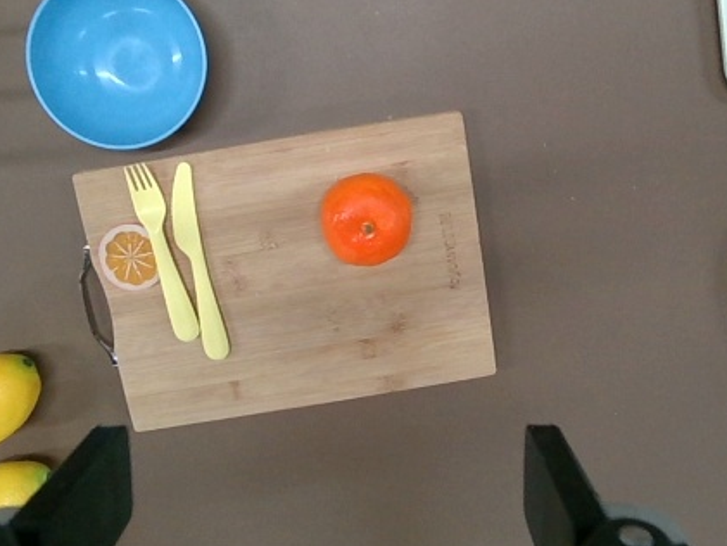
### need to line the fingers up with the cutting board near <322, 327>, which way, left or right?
That's left.

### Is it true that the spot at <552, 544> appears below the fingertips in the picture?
Yes.

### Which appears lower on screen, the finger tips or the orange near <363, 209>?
In the image, the finger tips appear lower than the orange near <363, 209>.

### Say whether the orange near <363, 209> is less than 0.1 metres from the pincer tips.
No.

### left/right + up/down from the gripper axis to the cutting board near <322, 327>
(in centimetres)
The gripper should go 3.4 centimetres left and 9.6 centimetres down.

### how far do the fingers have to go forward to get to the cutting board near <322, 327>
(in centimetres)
Around 41.2 centimetres forward.

